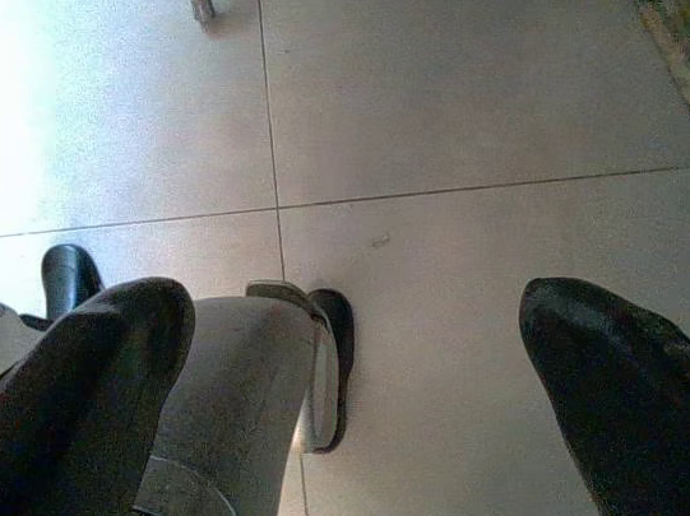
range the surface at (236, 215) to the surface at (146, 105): 17 centimetres
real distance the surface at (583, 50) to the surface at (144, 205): 55 centimetres
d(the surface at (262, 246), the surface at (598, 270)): 39 centimetres
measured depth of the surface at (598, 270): 59 centimetres
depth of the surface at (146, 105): 61 centimetres
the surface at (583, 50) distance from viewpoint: 59 centimetres
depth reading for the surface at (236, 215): 61 centimetres
